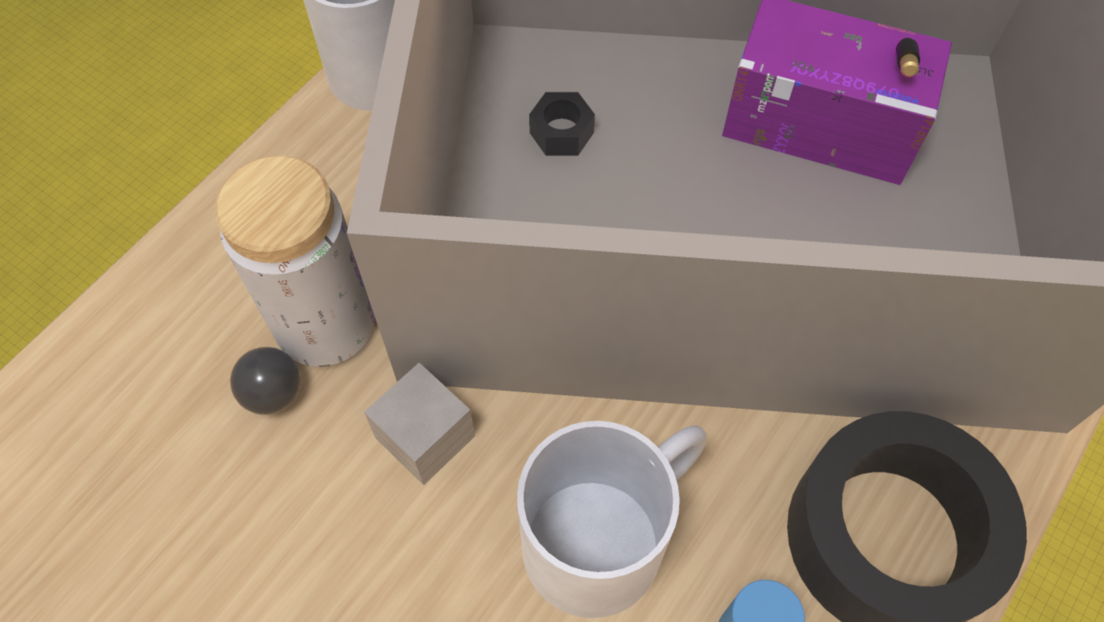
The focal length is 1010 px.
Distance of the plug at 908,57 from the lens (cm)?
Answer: 60.7 centimeters
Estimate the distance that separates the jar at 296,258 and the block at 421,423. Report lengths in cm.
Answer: 11.5 centimeters
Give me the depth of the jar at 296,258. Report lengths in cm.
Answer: 50.9 centimeters
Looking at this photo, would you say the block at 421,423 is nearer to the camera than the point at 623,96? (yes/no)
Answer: yes
